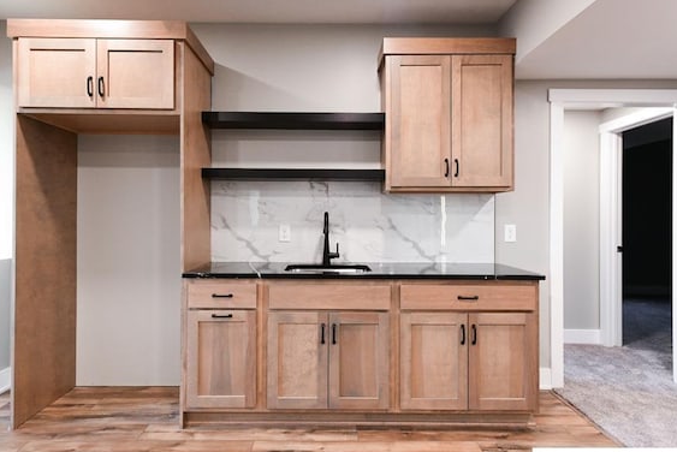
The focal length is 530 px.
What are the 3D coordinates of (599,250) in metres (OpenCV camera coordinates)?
(2.47, 0.24, 5.13)

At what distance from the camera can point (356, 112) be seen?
11.7 ft

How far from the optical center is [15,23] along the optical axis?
2837 millimetres

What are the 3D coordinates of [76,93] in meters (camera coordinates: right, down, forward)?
(-1.42, -0.72, 2.86)

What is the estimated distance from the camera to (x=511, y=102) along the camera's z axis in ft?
10.5

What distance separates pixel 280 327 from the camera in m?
2.86

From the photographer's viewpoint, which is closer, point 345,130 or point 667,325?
point 345,130

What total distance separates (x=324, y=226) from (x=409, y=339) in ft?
3.29

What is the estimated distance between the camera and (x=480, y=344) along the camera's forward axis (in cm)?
288

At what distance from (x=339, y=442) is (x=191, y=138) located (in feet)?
6.09

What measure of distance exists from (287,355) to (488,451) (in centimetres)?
112

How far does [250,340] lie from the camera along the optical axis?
9.37 feet

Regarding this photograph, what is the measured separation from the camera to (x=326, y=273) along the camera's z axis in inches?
115

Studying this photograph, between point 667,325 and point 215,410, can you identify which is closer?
point 215,410

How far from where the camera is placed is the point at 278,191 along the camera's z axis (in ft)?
11.7

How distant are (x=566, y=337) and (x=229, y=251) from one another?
3419 mm

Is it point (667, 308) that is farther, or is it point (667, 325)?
point (667, 308)

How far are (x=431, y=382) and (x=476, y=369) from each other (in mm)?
255

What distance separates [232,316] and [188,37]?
1538 millimetres

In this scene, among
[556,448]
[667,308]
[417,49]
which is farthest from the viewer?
[667,308]

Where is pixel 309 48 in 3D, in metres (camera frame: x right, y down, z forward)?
(-0.19, -1.18, 3.59)

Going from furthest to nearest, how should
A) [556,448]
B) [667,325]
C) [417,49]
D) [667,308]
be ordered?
[667,308] → [667,325] → [417,49] → [556,448]

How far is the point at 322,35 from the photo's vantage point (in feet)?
11.8
